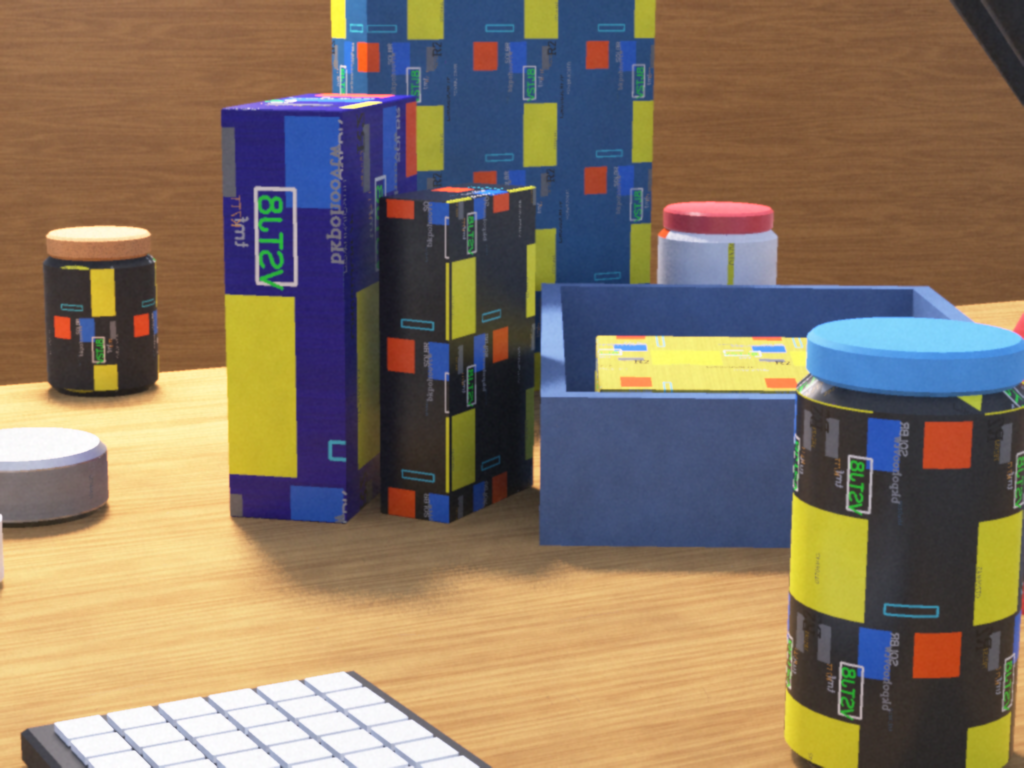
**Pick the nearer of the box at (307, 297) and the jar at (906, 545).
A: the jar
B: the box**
A

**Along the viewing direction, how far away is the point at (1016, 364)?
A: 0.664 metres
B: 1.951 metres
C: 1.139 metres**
A

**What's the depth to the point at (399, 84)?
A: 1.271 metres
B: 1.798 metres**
A

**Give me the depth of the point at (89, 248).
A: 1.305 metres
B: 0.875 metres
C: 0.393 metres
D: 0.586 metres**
A

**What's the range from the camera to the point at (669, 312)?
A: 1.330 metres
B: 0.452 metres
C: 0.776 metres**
A

